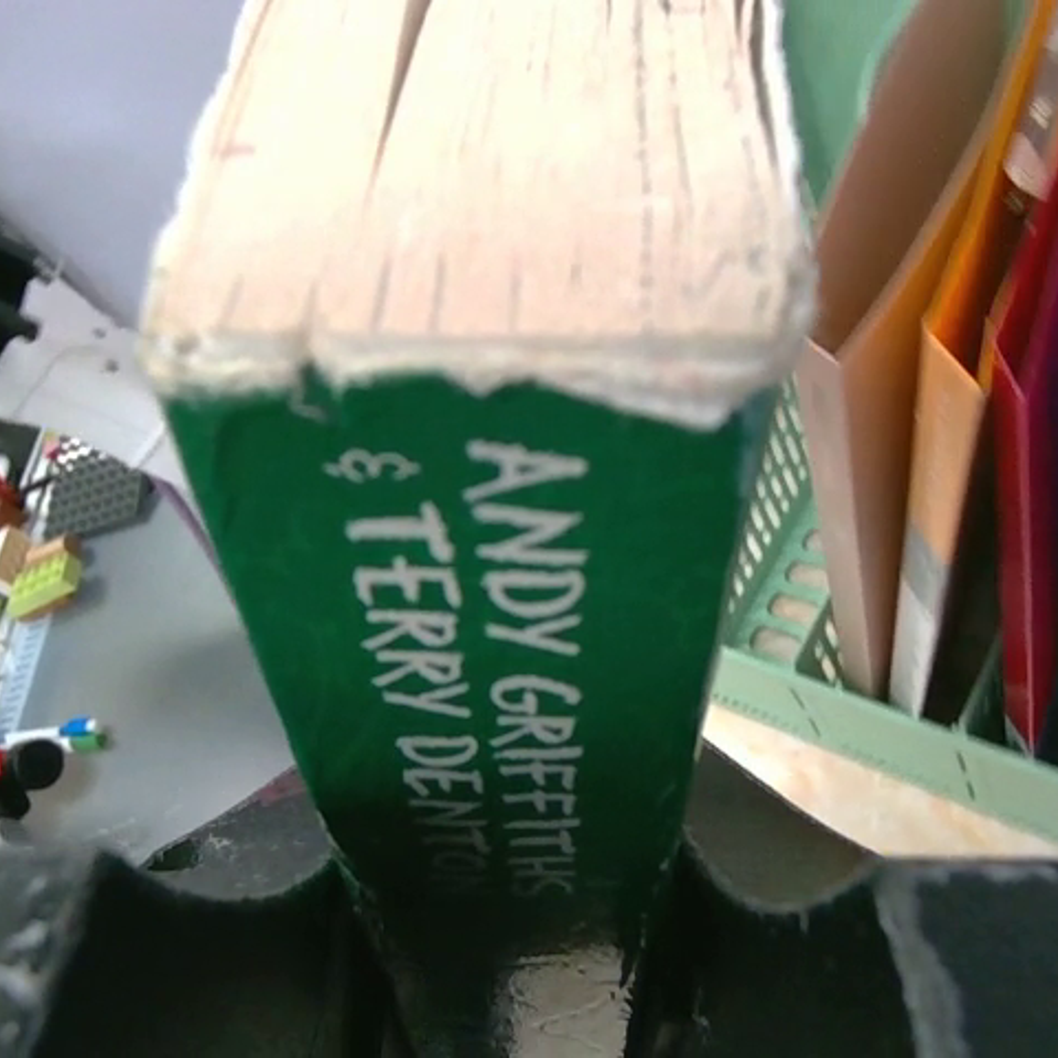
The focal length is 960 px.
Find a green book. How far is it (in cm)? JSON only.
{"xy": [486, 274], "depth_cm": 4.3}
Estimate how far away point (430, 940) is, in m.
0.086
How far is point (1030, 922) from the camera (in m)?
0.032
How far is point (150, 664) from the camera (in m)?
0.795
